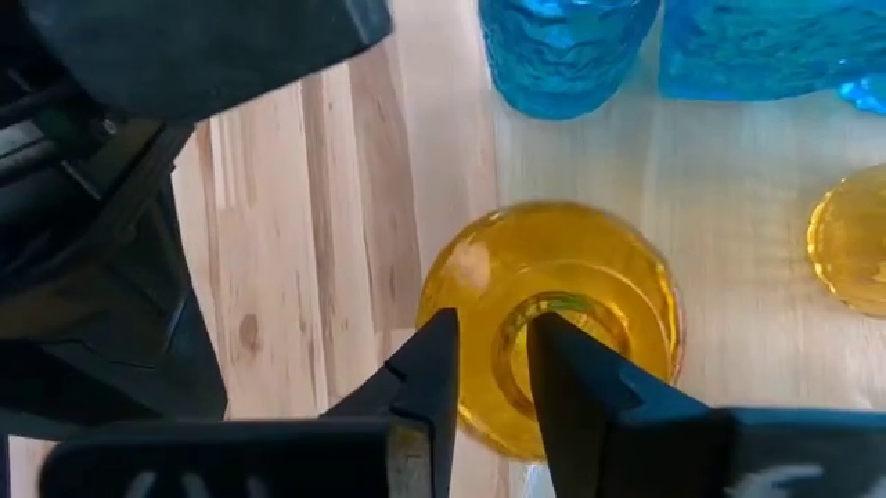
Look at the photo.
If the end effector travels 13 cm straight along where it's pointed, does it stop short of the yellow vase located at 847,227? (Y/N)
N
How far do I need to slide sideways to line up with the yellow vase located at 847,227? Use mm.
right by 131
